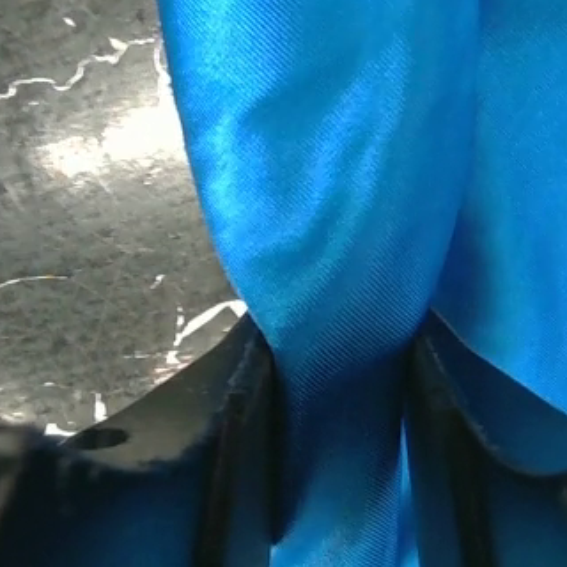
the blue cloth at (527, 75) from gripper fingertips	2.4 in
